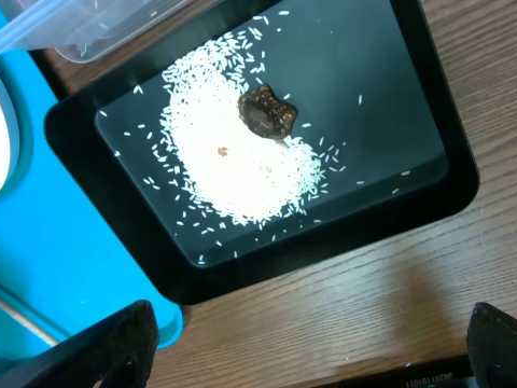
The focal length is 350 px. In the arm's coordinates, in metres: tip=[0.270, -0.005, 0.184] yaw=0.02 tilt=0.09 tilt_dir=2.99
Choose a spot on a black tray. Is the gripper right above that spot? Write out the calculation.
Black tray: at (358, 55)
Going straight down, the gripper lands at: (335, 139)
Error right in the image ≈ 0.014 m
Error up in the image ≈ 0.060 m
Image right, in the arm's axes = (cos(yaw), sin(yaw)) = (cos(0.02), sin(0.02)) = (1.000, 0.020)
Image up, in the arm's axes = (-sin(yaw), cos(yaw)) = (-0.020, 1.000)
Move = error right · image right + error up · image up = 0.014 · (1.000, 0.020) + 0.060 · (-0.020, 1.000) = (0.013, 0.060) m
Goal = tip + move = (0.270, -0.005) + (0.013, 0.060) = (0.283, 0.055) m
Length of the move = √(0.013² + 0.060²) = 0.061 m
Lined up (within 0.02 m)? 0.061 ≥ 0.02, so no
